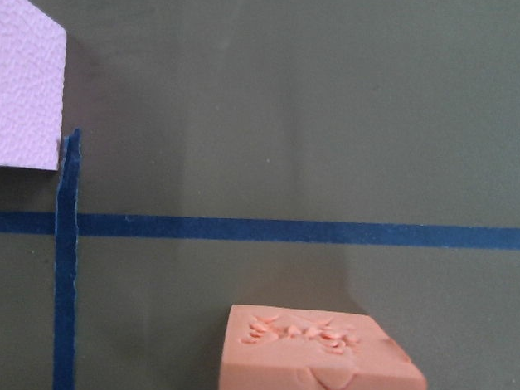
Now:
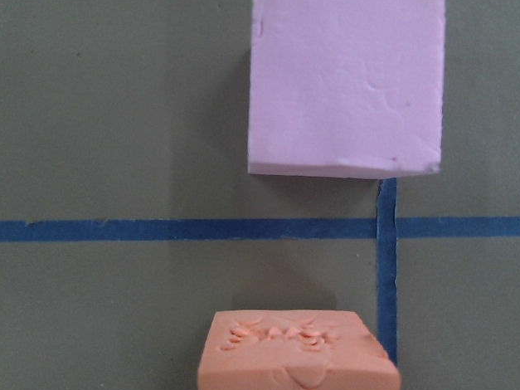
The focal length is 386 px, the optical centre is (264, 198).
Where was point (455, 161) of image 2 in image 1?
[147, 154]
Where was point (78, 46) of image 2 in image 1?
out of view
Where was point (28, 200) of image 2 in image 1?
out of view
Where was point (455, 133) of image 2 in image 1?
[148, 123]
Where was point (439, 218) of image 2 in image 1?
[127, 216]
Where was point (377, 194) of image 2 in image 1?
[57, 187]
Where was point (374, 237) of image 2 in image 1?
[52, 233]
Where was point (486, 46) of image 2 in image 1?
[188, 27]
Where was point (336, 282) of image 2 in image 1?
[9, 280]
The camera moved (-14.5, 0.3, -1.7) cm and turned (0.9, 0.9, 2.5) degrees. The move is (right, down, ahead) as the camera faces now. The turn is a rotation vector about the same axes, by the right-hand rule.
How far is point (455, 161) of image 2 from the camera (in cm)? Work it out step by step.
Match in image 1: (147, 154)
Lens distortion: small
Corrected for the turn = (147, 154) rotated by (-0.9, -0.9, -2.5) degrees = (139, 165)
Parallax in x = 139 - 455 = -316 px
Pixels from centre = 139 - 264 = -125 px
Depth = (focal length · move right - pixels from centre · move ahead) / parallax = (386 · (-14.5) - (-125) · (-1.7)) / (-316) = (-5597 - 212.5) / (-316) = -5809.5 / (-316) = 18.4 cm
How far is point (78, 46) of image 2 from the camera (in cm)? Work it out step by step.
Match in image 1: out of view, so can't triangulate
Depth by eye ≈ 17.4 cm
